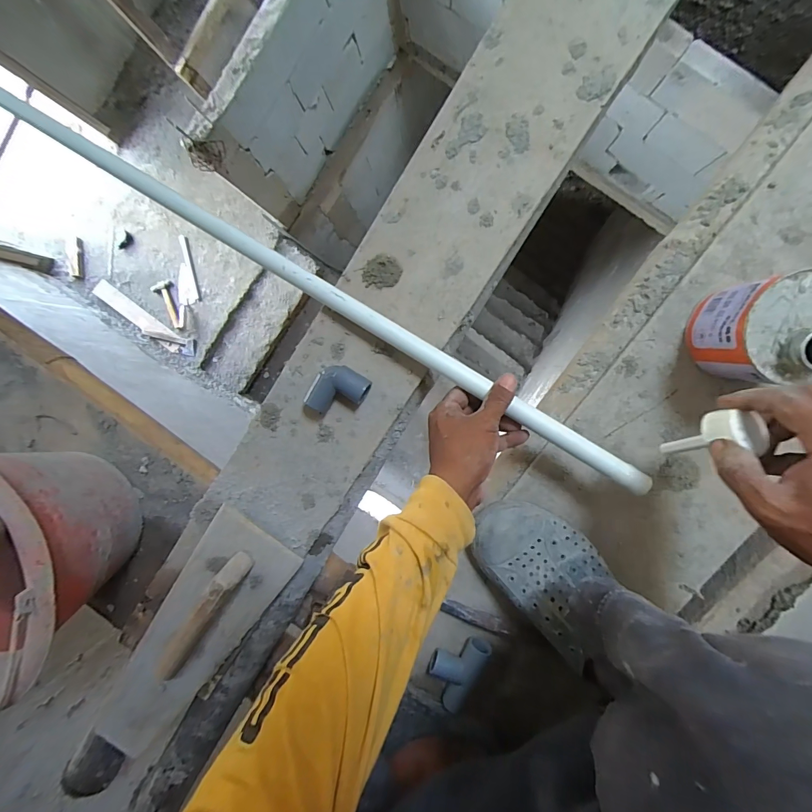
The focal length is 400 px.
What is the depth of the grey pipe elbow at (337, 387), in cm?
43.8
